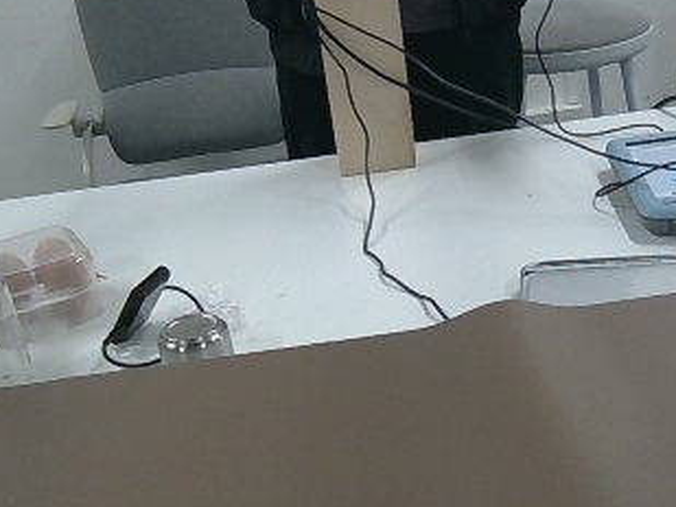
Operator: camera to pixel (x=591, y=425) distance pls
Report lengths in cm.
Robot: 52.8 cm
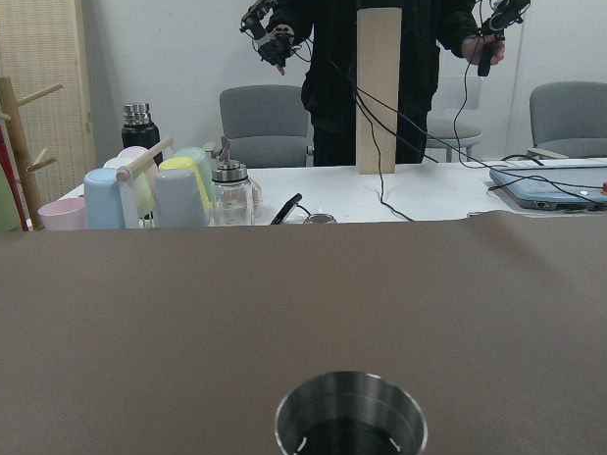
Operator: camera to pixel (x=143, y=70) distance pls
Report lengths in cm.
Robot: 230.2 cm
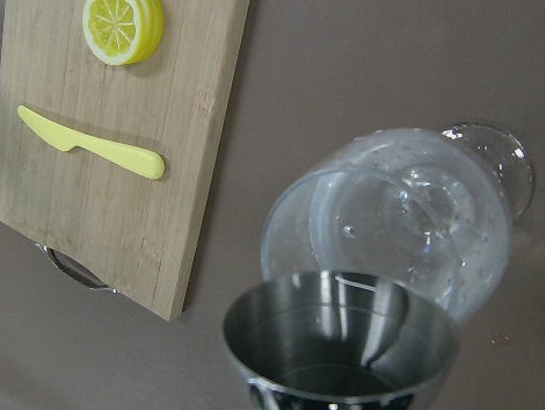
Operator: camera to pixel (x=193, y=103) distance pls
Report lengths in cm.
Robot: 39.8 cm
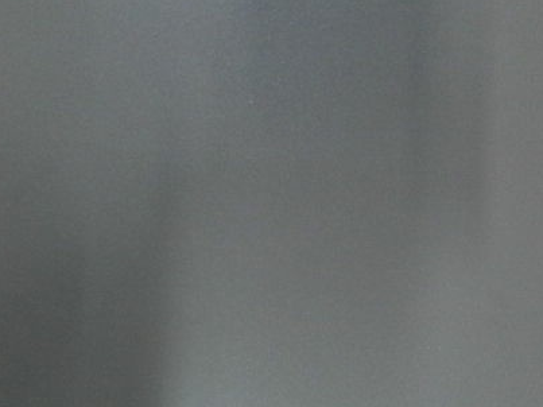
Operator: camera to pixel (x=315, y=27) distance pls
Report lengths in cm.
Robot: 33.2 cm
